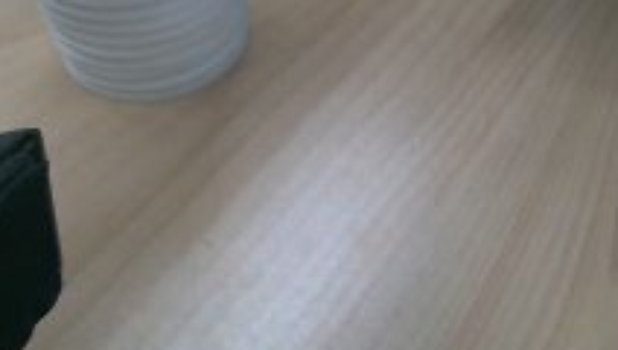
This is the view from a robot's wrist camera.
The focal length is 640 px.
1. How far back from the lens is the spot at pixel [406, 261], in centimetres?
18.8 centimetres
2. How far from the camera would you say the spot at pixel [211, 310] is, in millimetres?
180 millimetres
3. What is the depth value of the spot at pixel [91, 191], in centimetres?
20.6 centimetres
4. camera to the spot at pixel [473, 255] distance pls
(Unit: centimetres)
18.8 centimetres
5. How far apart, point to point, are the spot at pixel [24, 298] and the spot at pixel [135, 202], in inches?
4.9 inches
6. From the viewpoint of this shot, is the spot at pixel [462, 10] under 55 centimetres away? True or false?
True
